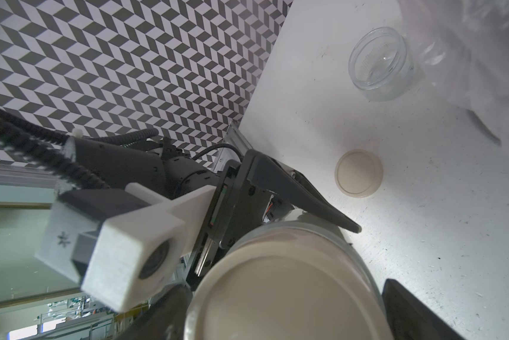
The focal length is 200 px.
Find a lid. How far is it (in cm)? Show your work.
Position in the image: (358, 167)
Edges: (354, 196), (363, 150)
Span in pixels = sqrt((363 - 354)**2 + (196 - 150)**2) = 47 px
Physical span ~ 7.8 cm
Depth = focal length * physical span / span in pixels = 200 * 7.8 / 47 = 33.2 cm
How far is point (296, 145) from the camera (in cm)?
45.7
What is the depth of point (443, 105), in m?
0.282
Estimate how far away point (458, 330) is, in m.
0.246
